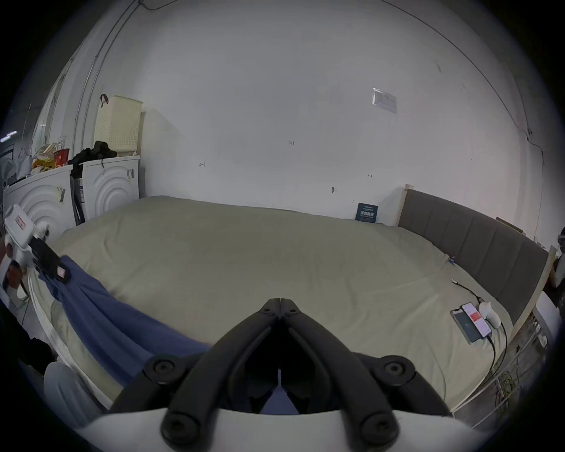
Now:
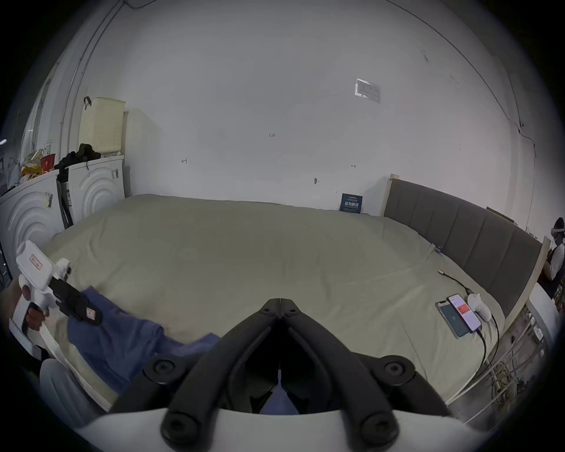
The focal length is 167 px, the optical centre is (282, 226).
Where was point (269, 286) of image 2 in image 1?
[297, 294]
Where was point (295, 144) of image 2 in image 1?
[314, 152]
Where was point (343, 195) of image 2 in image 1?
[359, 204]
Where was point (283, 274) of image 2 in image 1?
[309, 281]
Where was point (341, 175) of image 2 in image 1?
[357, 184]
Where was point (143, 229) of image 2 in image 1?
[161, 230]
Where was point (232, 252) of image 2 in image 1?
[256, 258]
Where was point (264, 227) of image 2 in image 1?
[284, 234]
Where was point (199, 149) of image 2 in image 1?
[217, 153]
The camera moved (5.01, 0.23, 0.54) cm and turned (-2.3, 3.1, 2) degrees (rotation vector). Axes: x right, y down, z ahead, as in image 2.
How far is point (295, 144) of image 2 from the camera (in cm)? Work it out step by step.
In image 1: (314, 152)
Lens distortion: too large to triangulate
Estimated depth ≈ 104.1 cm
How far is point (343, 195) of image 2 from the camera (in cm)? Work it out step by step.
In image 1: (359, 204)
Lens distortion: too large to triangulate
Estimated depth ≈ 117.9 cm
